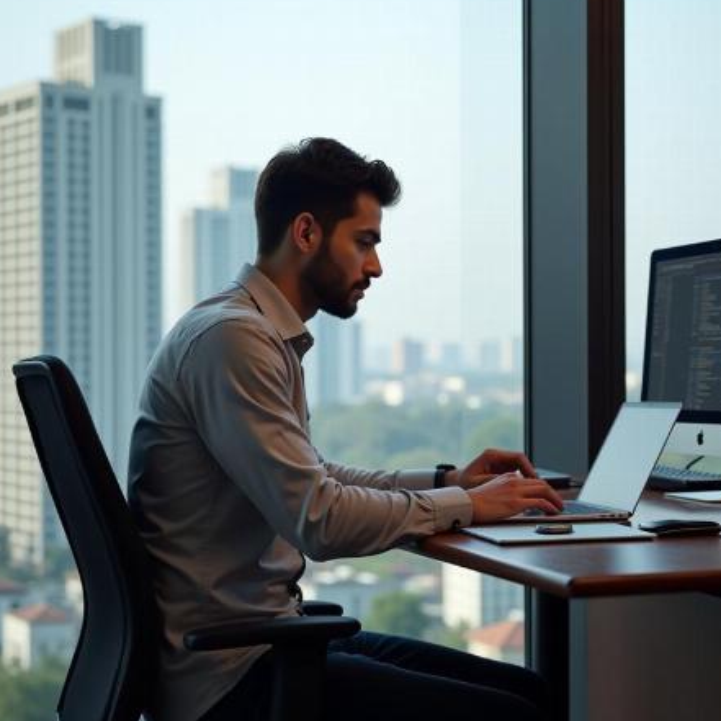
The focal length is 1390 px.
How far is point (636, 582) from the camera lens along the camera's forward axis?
1657 millimetres

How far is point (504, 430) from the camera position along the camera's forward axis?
3216 mm

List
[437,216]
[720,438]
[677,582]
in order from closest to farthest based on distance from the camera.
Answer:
[677,582]
[720,438]
[437,216]

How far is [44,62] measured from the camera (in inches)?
112

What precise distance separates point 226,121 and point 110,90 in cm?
25

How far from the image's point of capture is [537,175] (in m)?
3.23

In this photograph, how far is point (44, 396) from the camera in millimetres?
1839

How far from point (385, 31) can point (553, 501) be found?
4.47ft

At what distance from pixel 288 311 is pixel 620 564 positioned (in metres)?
0.65

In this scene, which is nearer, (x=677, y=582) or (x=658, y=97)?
(x=677, y=582)

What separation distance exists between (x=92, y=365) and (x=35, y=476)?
0.25 m

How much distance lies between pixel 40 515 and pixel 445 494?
1.11m

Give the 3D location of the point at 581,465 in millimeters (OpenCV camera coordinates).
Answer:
(485, 230, 3051)

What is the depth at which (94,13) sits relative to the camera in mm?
2889

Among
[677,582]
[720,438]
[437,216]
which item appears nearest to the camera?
[677,582]

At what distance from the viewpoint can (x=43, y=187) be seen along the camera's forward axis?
2.87 m

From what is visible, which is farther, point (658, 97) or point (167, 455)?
point (658, 97)

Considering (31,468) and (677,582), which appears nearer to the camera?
(677,582)

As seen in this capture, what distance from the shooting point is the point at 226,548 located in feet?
6.23

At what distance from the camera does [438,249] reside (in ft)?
10.3

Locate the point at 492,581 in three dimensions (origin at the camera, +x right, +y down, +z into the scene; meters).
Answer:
(0.30, 0.50, 3.16)

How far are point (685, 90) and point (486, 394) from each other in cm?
85

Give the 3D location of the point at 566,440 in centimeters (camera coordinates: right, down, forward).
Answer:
(46, 18, 312)
